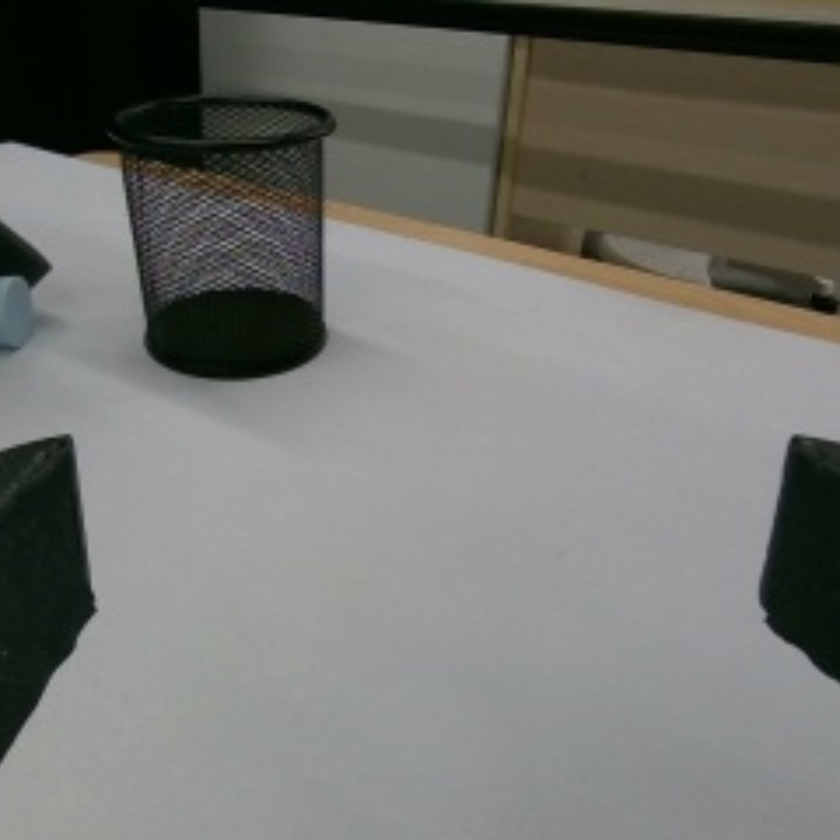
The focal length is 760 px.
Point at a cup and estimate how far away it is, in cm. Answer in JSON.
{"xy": [218, 152], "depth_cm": 27.0}
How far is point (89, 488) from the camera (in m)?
0.255
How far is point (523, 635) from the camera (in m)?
0.206
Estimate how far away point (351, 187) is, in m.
1.655
